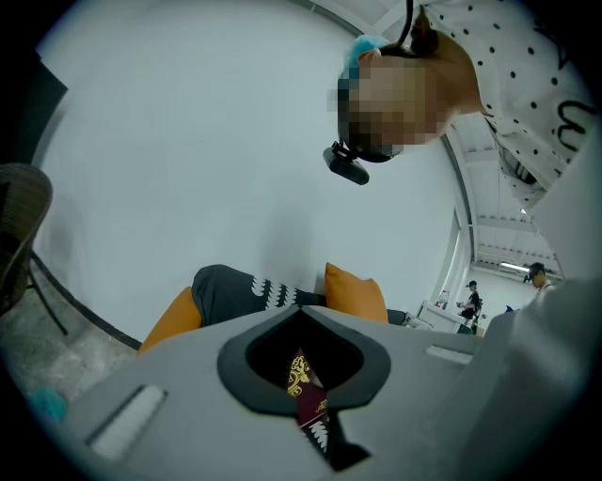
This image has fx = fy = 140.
Which one is less deep in the scene, the surface at (217, 147) or the surface at (380, 191)?
Looks like the surface at (217, 147).
Which one is less deep in the scene, the surface at (297, 196) or the surface at (202, 281)?
Looks like the surface at (202, 281).
The surface at (175, 266) is how far from the camera, in millimeters?
It's about 366 millimetres away.
How far back from the lens is the surface at (249, 310), in millimeters?
The camera is 403 millimetres from the surface at (249, 310).
the surface at (221, 183) further than 700 millimetres from cam
True or false?
False.
Determine the distance from the surface at (297, 196) to the surface at (380, 191). I need it in millimeters.
It's about 475 millimetres.
